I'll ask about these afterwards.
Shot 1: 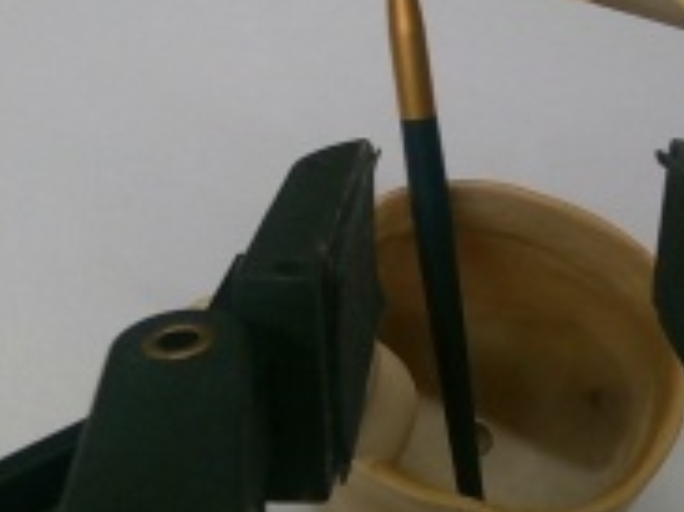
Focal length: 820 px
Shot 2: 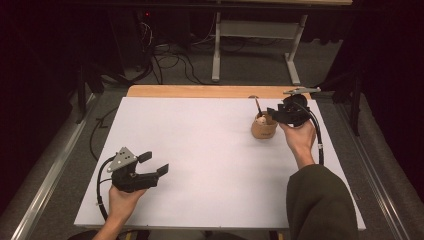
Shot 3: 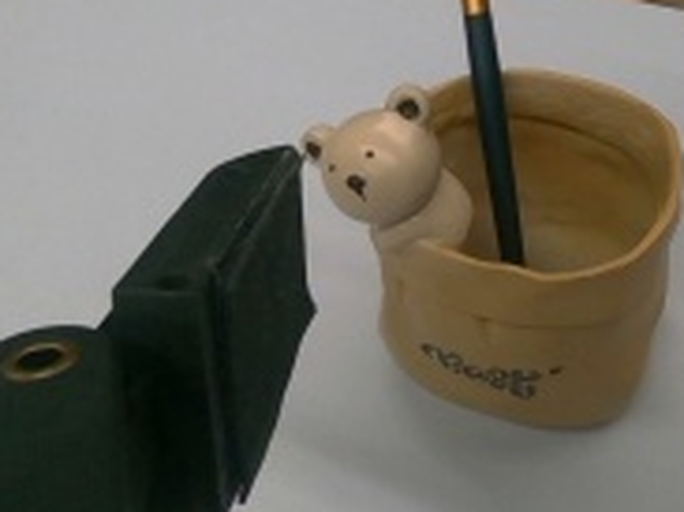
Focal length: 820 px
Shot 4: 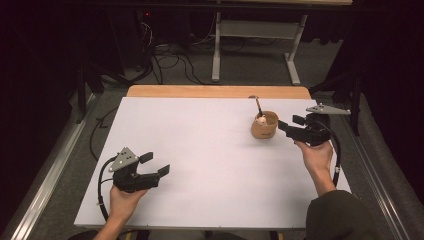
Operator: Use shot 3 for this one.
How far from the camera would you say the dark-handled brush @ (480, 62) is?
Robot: Its depth is about 205 millimetres.
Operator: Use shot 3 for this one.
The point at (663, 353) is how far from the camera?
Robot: Roughly 238 millimetres.
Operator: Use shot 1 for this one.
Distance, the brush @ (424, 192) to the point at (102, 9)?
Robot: ~212 millimetres
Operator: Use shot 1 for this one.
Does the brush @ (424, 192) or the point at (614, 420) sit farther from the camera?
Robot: The point at (614, 420), it's more distant.
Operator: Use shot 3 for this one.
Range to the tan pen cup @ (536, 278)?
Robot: The tan pen cup @ (536, 278) sits about 175 millimetres away.
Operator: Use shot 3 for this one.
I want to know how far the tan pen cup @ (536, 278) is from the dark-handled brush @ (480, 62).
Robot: Close to 64 millimetres.
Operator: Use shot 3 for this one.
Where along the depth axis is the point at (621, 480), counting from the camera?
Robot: I'd estimate 220 millimetres.
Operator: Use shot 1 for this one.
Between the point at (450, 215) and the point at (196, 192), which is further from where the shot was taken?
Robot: The point at (196, 192) is the farther one.
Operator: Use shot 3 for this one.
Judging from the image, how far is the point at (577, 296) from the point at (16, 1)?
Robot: That's roughly 370 millimetres.
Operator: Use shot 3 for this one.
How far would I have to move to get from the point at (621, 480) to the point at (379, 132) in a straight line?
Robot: About 121 millimetres.
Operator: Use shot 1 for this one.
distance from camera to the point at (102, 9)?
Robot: It's about 322 millimetres away.
